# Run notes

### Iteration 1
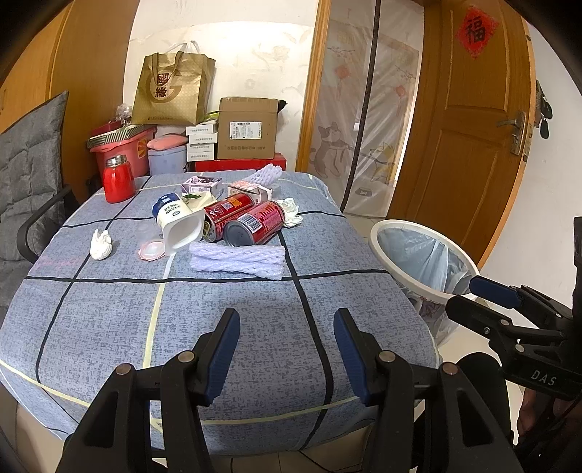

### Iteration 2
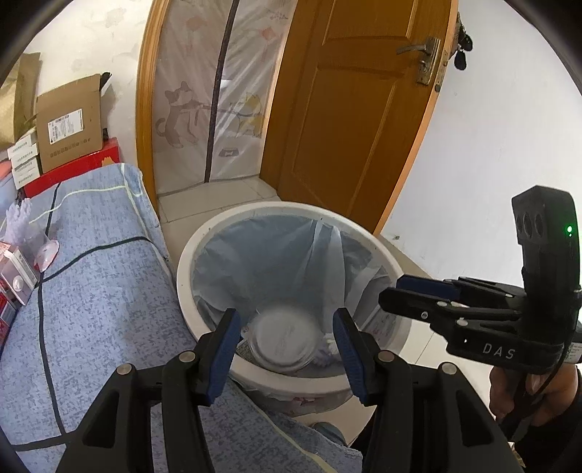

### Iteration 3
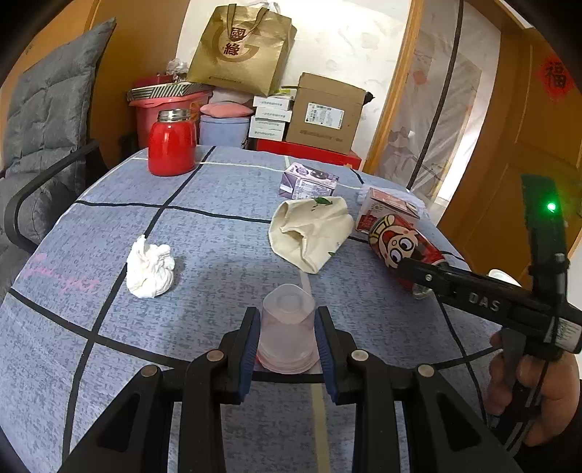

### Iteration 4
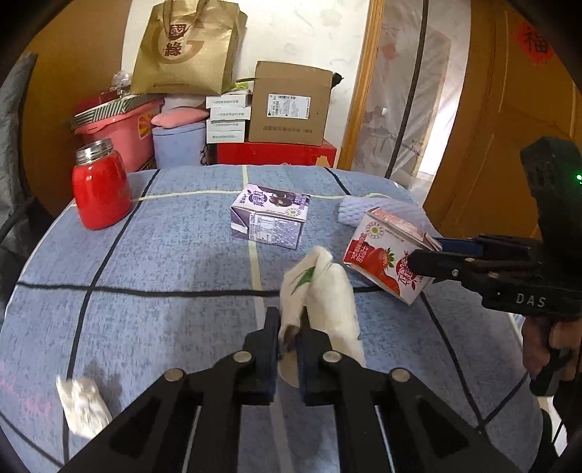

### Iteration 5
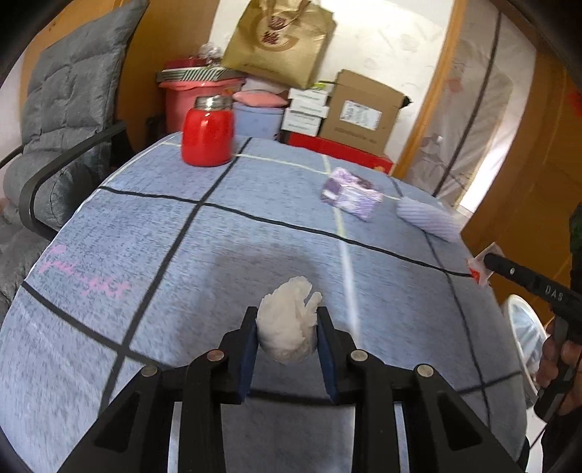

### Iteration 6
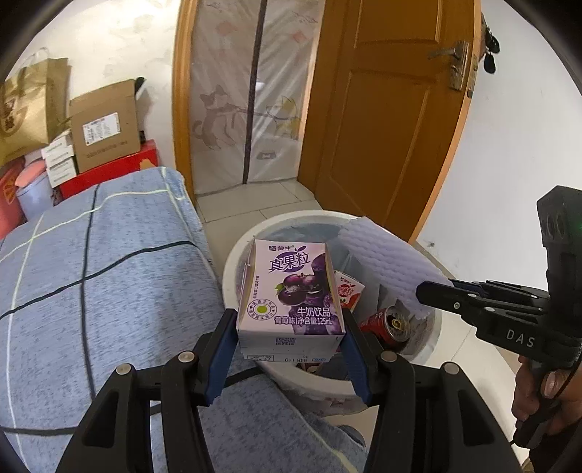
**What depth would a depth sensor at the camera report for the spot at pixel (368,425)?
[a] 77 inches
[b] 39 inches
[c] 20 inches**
c

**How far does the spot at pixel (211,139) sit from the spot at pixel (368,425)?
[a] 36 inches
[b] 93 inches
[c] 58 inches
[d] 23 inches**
c

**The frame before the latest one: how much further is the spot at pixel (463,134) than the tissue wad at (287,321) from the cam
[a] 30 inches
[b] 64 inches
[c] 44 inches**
a

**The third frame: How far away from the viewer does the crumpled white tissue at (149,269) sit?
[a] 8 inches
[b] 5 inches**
b

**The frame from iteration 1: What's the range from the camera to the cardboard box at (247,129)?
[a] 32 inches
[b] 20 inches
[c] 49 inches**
a

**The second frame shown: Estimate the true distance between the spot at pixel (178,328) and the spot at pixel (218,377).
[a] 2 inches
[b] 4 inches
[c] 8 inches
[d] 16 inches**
b

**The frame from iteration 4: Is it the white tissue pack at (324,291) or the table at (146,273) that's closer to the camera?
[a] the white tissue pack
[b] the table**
a

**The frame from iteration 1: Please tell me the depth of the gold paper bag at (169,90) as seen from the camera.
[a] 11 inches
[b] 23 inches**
b

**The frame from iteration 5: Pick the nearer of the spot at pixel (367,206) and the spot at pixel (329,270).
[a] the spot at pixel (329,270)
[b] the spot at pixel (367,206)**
a

